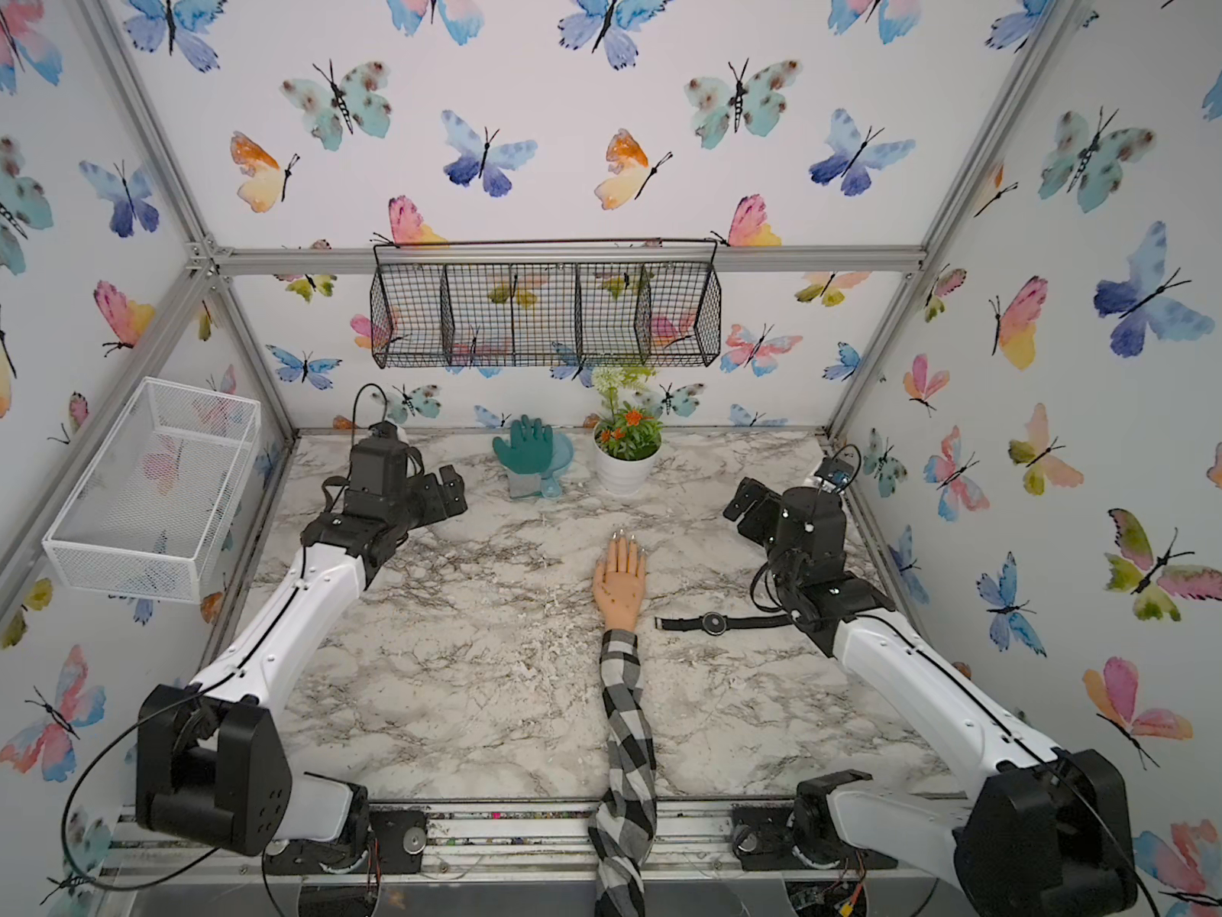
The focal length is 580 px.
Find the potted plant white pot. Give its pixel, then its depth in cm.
(627, 443), 102.6 cm
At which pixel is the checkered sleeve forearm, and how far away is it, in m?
(622, 824), 0.707 m
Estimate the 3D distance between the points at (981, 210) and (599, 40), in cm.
62.0
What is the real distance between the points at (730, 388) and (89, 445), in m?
1.062
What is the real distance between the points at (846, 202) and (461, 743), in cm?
101.2
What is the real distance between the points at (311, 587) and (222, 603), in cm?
63.2
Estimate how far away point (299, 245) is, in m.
0.956
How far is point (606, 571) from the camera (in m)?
0.995
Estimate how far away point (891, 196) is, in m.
0.893
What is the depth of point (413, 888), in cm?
74.5
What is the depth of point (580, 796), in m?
0.796
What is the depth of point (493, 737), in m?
0.841
